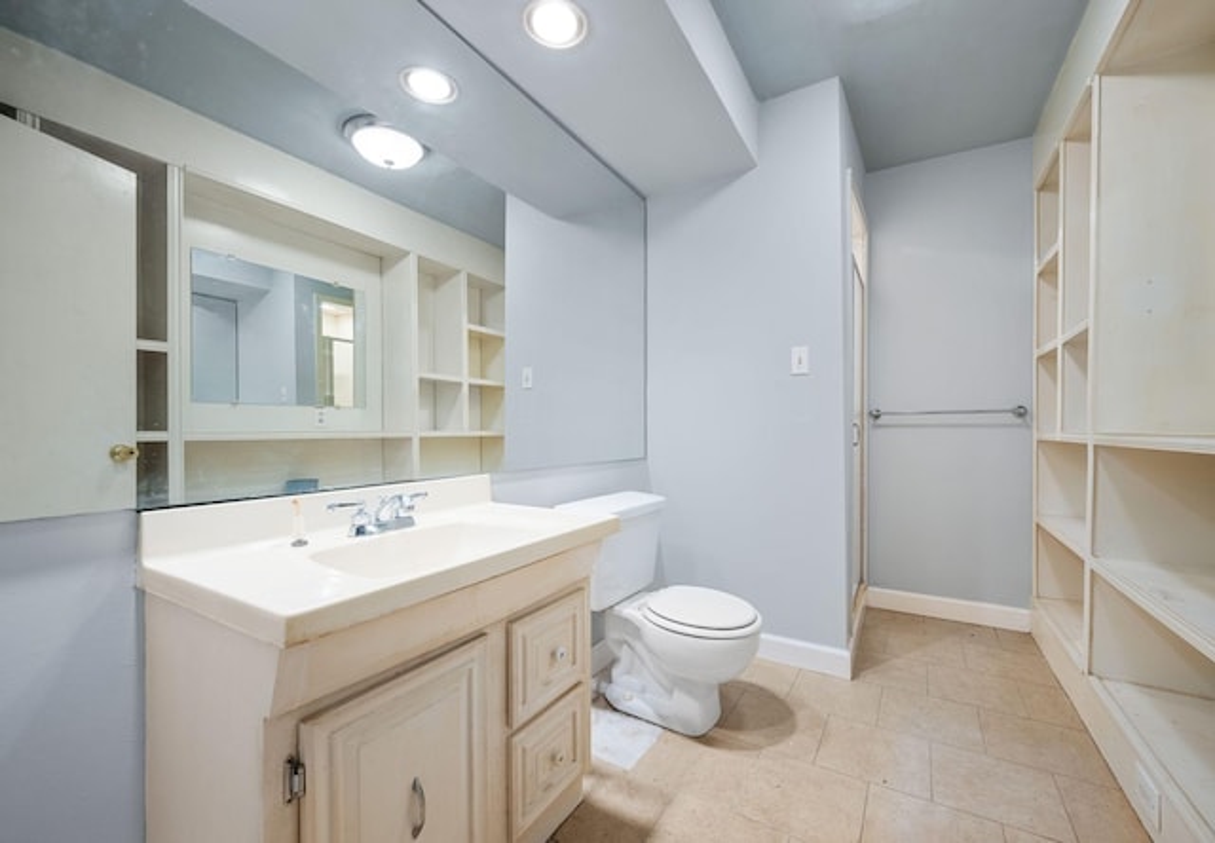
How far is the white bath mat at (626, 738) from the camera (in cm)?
166.2
